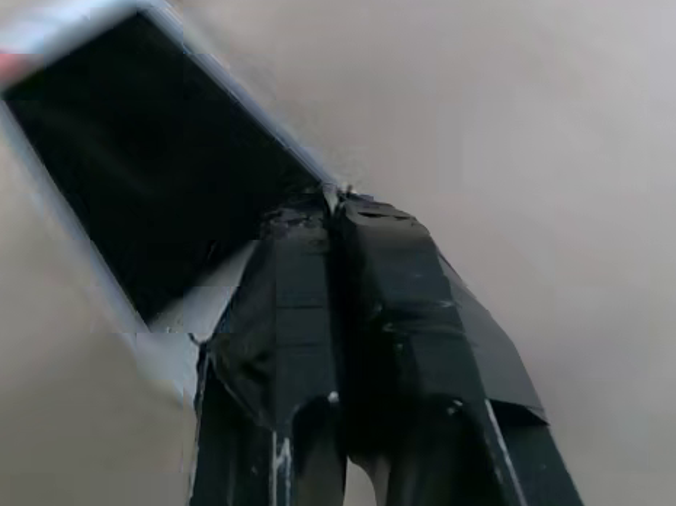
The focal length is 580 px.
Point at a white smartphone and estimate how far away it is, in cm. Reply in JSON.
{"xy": [70, 74], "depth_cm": 16.4}
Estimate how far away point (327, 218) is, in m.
0.083
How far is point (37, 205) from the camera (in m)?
0.147
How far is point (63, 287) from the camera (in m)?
0.136
